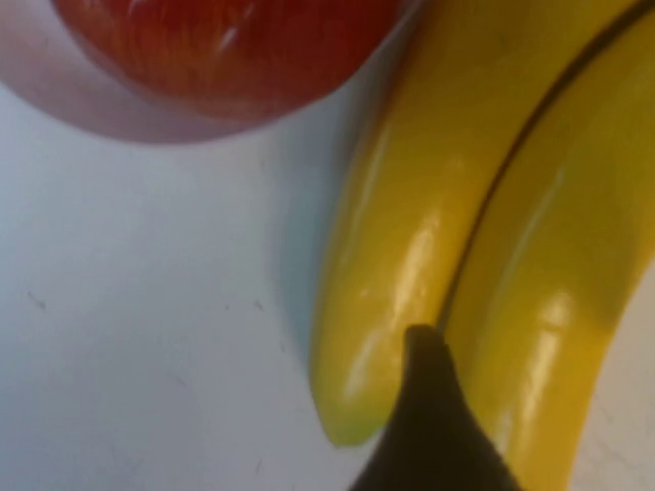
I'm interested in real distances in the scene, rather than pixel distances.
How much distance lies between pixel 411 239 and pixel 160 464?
0.436 ft

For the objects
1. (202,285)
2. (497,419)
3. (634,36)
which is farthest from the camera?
(202,285)

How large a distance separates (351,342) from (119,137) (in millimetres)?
102

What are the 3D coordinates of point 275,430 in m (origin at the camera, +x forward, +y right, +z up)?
(0.203, -0.014, -0.059)

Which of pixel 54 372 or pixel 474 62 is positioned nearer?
pixel 474 62

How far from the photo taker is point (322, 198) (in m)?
0.183

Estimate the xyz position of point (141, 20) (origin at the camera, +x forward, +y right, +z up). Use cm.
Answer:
(12.2, -3.5, 4.6)

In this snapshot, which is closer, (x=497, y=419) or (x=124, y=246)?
(x=497, y=419)

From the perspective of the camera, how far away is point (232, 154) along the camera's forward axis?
0.618 feet

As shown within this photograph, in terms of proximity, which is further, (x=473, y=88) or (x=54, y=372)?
(x=54, y=372)

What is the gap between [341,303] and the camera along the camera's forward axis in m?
0.152

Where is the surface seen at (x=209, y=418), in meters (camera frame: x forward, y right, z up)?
(0.209, -0.037, -0.056)

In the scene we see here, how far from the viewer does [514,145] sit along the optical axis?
0.455 feet

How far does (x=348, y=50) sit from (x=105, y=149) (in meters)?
0.099

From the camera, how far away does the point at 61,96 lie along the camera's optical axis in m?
0.198

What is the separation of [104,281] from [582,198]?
0.152 metres

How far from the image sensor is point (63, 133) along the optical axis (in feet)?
0.663

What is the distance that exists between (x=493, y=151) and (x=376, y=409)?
0.070 m

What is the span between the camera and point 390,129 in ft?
0.465

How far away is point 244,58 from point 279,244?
0.072 meters

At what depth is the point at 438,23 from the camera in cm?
13.4

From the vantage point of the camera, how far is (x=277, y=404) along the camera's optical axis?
201mm

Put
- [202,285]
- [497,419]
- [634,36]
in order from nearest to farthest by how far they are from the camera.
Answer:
[634,36], [497,419], [202,285]
